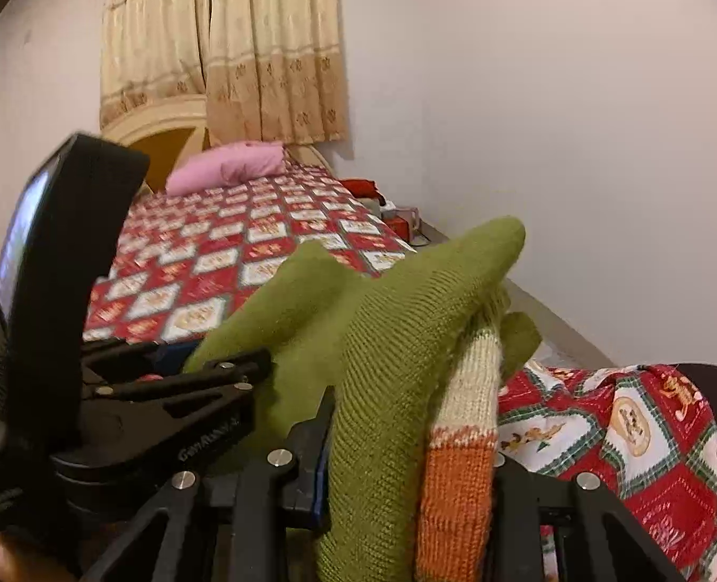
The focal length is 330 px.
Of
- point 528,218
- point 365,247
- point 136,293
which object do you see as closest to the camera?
point 136,293

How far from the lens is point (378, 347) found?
8.7cm

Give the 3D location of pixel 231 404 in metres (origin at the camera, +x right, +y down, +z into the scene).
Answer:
(-0.047, 0.041, 0.109)

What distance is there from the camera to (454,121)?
1.585m

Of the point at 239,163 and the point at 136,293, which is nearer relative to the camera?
the point at 136,293

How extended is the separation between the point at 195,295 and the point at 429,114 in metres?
1.901

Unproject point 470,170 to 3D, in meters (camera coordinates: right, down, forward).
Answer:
(0.577, -0.645, 1.569)

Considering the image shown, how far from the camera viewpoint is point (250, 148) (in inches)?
54.52

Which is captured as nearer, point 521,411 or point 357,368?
point 357,368

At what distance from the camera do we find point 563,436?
18.5cm

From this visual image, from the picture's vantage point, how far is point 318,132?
6.056 ft

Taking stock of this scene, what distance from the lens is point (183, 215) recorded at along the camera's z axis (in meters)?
0.836

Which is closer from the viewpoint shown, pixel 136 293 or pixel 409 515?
pixel 409 515

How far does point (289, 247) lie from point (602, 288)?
1080 millimetres

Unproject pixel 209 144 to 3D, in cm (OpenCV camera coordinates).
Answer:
(-90.1, -87.8, 166.9)

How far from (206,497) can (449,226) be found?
1971 mm

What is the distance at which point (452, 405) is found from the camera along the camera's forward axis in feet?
0.251

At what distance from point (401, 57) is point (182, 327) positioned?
225.4 centimetres

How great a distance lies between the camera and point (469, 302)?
0.087 m

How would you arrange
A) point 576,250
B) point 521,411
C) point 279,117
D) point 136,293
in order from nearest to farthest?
point 521,411 → point 136,293 → point 576,250 → point 279,117

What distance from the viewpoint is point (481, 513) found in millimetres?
58

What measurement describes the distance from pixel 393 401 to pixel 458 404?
1.7 centimetres

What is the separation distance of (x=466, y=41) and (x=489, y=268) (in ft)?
6.049
